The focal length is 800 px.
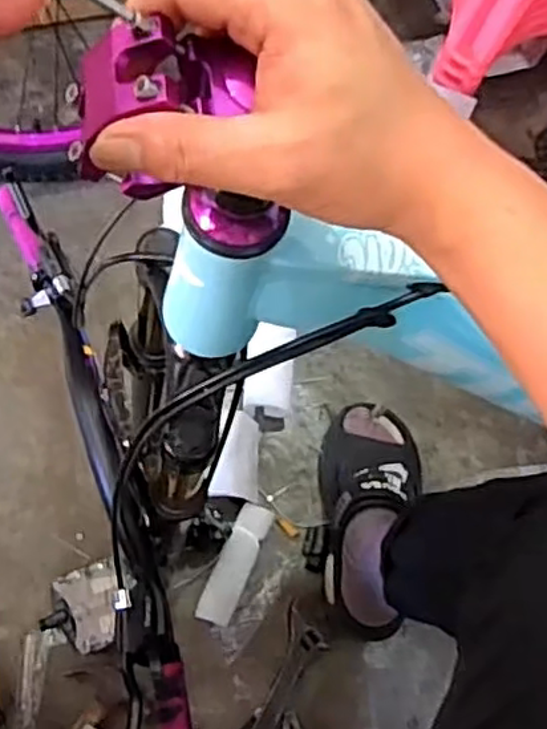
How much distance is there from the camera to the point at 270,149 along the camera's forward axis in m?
0.286

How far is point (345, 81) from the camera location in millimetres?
285

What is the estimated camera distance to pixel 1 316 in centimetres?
99.9

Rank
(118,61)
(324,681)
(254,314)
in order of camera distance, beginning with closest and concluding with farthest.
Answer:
(118,61) → (254,314) → (324,681)

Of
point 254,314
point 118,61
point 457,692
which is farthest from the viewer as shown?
point 457,692

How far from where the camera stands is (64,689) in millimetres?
832

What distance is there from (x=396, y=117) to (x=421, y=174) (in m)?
0.021

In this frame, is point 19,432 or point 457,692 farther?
point 19,432

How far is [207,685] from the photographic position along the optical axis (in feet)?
2.869

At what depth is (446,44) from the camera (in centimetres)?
110.3

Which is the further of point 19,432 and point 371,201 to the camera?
point 19,432

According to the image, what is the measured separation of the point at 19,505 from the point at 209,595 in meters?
0.254

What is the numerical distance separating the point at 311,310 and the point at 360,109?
17.9cm

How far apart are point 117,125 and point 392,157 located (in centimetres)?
9.7

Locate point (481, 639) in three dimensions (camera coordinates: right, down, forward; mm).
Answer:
(132, 178, 510)

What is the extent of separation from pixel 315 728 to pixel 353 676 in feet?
0.244

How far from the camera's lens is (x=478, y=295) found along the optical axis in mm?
309

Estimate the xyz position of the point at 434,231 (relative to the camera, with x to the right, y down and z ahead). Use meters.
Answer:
(0.057, -0.046, 0.309)

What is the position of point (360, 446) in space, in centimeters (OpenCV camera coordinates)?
(9.9, 10.1, 95.2)

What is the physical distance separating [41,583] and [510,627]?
1.910ft

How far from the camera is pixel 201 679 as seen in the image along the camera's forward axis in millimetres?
876

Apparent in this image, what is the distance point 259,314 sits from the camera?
0.448 metres
